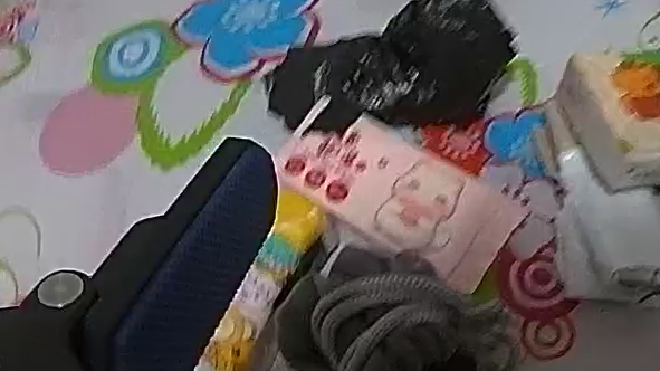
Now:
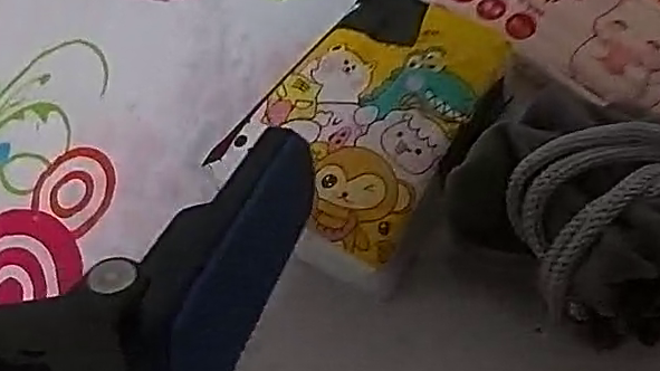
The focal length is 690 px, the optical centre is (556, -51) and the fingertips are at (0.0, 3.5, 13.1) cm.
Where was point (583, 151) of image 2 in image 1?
[356, 297]
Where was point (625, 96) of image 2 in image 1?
[418, 243]
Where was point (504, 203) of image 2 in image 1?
[312, 334]
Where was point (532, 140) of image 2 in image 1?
[328, 287]
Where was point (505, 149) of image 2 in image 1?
[313, 293]
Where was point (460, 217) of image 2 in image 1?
[286, 344]
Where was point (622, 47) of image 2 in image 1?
[415, 203]
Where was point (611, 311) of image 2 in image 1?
out of view
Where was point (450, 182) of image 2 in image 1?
[276, 319]
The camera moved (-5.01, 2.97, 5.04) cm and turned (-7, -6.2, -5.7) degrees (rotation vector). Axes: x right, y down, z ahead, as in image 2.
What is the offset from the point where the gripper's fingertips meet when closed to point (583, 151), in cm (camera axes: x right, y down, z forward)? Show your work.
Same point in image 1: (356, 297)
Lens distortion: too large to triangulate
Depth ~ 13.4 cm
Right of the camera = (x - centre x) * depth / focal length = (583 - 556) * 13.4 / 690 = 0.5 cm
Down from the camera = (y - centre y) * depth / focal length = (151 - (-51)) * 13.4 / 690 = 3.9 cm
Offset = (right, down, depth) - fingertips = (0.5, 3.9, 13.4) - (0.0, 3.5, 13.1) = (0.5, 0.4, 0.3) cm
Between the fingers? yes
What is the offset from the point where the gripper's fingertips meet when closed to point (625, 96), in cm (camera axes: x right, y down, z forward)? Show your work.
Same point in image 1: (418, 243)
Lens distortion: too large to triangulate
Depth ~ 18.4 cm
Right of the camera = (x - centre x) * depth / focal length = (625 - 556) * 18.4 / 690 = 1.8 cm
Down from the camera = (y - centre y) * depth / focal length = (96 - (-51)) * 18.4 / 690 = 3.9 cm
Offset = (right, down, depth) - fingertips = (1.8, 3.9, 18.4) - (0.0, 3.5, 13.1) = (1.8, 0.4, 5.3) cm
Between the fingers? no
